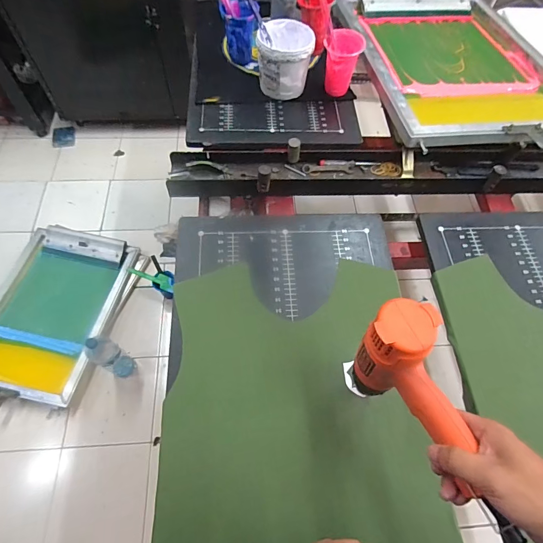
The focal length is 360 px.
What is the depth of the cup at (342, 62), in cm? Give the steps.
Endpoints: (354, 30), (327, 94)
Physical span ≈ 16.2 cm
Span in pixels = √((354 − 327)² + (94 − 30)²) = 69 px
Distance from the camera = focal length × physical span ÷ span in pixels = 360 × 16.2 ÷ 69 = 84.5 cm
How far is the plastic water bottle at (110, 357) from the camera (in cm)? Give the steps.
Endpoints: (85, 341), (136, 371)
Physical span ≈ 20.3 cm
Span in pixels = √((136 − 85)² + (371 − 341)²) = 59 px
Distance from the camera = focal length × physical span ÷ span in pixels = 360 × 20.3 ÷ 59 = 123.9 cm
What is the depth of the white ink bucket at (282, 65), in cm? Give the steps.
Endpoints: (285, 19), (285, 100)
Physical span ≈ 19.1 cm
Span in pixels = 100 − 19 = 81 px
Distance from the camera = focal length × physical span ÷ span in pixels = 360 × 19.1 ÷ 81 = 84.9 cm
